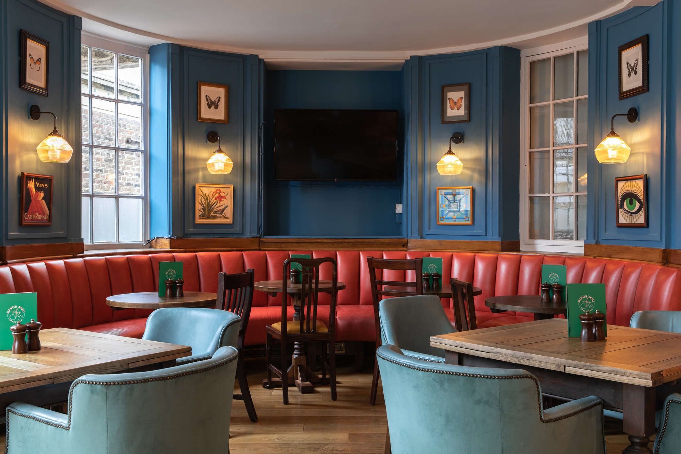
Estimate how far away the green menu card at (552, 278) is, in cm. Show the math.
Edges: (562, 265), (562, 301)
Real span ≈ 25.3 cm
Apparent span = 301 - 265 = 36 px
Focal length ≈ 560 px
Distance = focal length * real span / apparent span = 560 * 25.3 / 36 = 393.6 cm
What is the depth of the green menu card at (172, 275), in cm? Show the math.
Edges: (163, 261), (163, 296)
Real span ≈ 24.4 cm
Apparent span = 296 - 261 = 35 px
Distance = focal length * real span / apparent span = 560 * 24.4 / 35 = 390.4 cm
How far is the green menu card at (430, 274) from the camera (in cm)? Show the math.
Edges: (432, 257), (431, 288)
Real span ≈ 24.4 cm
Apparent span = sqrt((432 - 431)^2 + (288 - 257)^2) = 31 px
Distance = focal length * real span / apparent span = 560 * 24.4 / 31 = 440.8 cm
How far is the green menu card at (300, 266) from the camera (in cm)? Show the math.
Edges: (300, 254), (300, 283)
Real span ≈ 24.2 cm
Apparent span = 283 - 254 = 29 px
Distance = focal length * real span / apparent span = 560 * 24.2 / 29 = 467.3 cm
